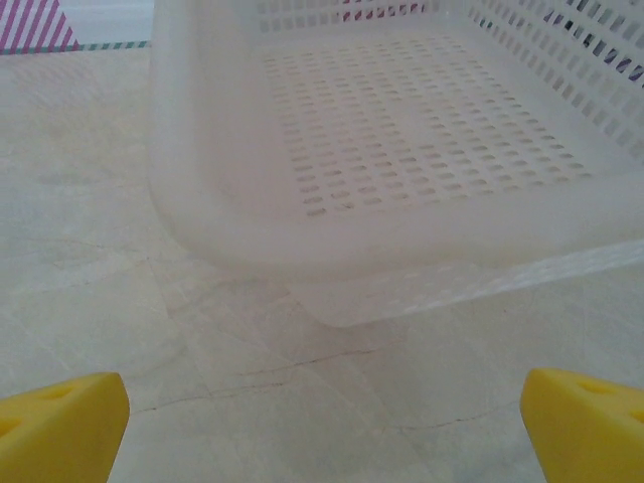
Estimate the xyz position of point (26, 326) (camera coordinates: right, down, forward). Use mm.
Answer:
(-136, 39, 183)

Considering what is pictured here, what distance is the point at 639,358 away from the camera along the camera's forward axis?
6.51 inches

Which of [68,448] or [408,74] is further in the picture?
[408,74]

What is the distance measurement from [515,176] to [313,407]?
0.566ft

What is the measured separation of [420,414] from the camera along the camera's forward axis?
154mm

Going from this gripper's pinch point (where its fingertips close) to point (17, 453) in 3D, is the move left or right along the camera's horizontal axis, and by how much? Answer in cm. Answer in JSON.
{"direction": "left", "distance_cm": 5.0}

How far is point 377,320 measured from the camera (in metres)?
0.178

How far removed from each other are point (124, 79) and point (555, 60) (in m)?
0.329

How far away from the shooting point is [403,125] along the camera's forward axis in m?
0.265

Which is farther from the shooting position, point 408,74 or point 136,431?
point 408,74

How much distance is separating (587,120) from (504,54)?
0.097m

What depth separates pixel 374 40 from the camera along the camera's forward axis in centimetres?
34.2

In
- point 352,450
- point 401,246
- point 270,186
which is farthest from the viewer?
point 270,186

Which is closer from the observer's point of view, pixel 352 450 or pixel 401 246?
pixel 401 246

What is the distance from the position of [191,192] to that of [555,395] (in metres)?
0.088

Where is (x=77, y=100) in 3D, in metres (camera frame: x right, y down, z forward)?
(-0.190, -0.113, 0.310)

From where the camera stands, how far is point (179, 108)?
0.110 metres

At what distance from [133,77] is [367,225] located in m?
0.331

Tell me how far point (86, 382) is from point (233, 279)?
0.374 feet

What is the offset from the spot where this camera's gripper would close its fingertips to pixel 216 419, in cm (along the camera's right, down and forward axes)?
(-4.1, 3.4, 6.2)

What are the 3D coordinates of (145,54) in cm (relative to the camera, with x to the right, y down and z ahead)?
(-15.6, -17.1, 35.6)

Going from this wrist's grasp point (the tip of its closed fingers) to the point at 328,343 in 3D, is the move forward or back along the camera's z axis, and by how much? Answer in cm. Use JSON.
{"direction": "forward", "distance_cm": 8.1}

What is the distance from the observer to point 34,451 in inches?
2.61

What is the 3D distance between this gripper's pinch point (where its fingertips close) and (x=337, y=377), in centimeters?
7.5

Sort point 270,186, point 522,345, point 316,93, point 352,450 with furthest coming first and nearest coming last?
point 316,93
point 270,186
point 522,345
point 352,450

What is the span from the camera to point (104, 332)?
7.08 inches

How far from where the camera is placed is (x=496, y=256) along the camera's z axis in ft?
0.255
